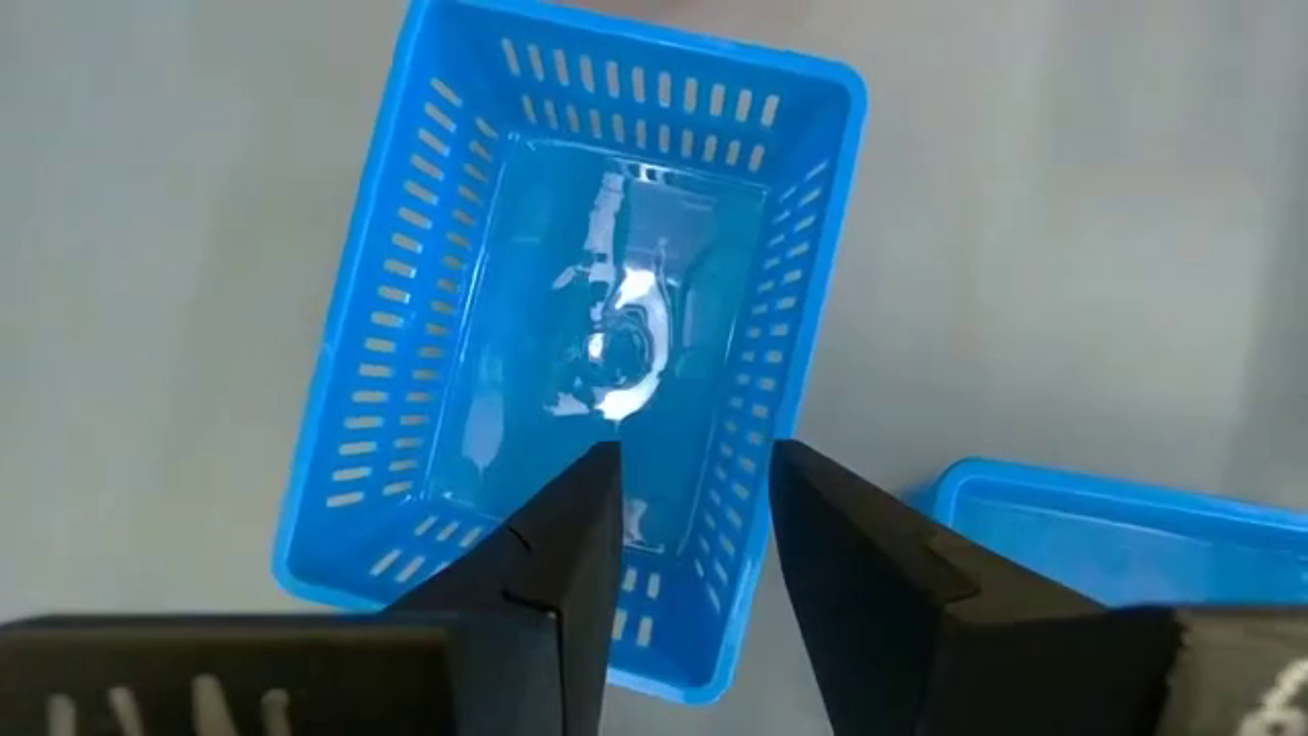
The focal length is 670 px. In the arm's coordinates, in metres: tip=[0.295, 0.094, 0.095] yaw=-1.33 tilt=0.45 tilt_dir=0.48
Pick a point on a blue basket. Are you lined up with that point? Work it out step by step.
Blue basket: pixel (605, 185)
Spot straight below the gripper: (720, 450)
Error right in the image ≈ -0.036 m
Error up in the image ≈ 0.082 m
Image right, in the arm's axes = (cos(yaw), sin(yaw)) = (cos(-1.33), sin(-1.33)) = (0.238, -0.971)
Image up, in the arm's axes = (-sin(yaw), cos(yaw)) = (0.971, 0.238)
Move = error right × image right + error up × image up = -0.036 × (0.238, -0.971) + 0.082 × (0.971, 0.238) = (0.071, 0.054) m
New position = tip + move = (0.295, 0.094) + (0.071, 0.054) = (0.366, 0.148) m
Length of the move = √(0.071² + 0.054²) = 0.089 m
Lined up (within 0.02 m)? 0.089 ≥ 0.02, so no
